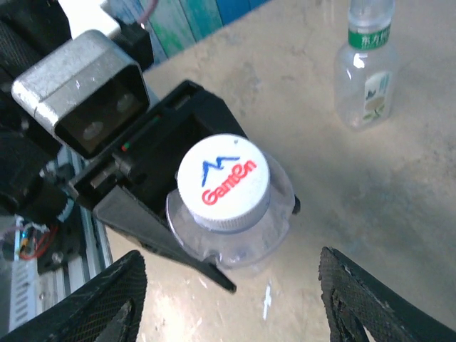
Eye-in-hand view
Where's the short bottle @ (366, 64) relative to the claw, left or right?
Confirmed: right.
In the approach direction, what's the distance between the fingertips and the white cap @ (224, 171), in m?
0.013 m ahead.
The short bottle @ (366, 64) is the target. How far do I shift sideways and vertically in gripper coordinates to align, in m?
Move 0.143 m right and 0.035 m up.
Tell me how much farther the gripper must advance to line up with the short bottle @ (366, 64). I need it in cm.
That'd be 24.7 cm.
